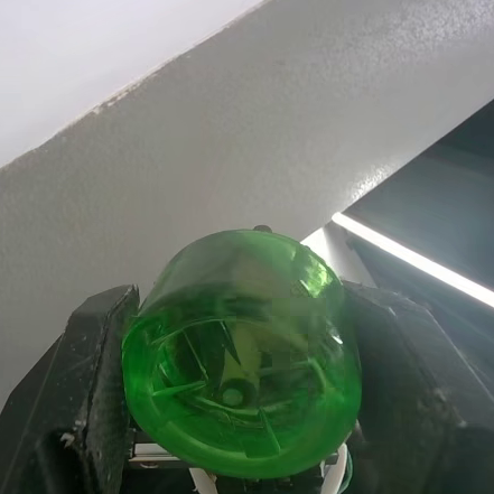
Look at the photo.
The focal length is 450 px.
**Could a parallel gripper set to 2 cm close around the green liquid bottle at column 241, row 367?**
No

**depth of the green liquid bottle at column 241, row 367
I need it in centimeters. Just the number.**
7.3

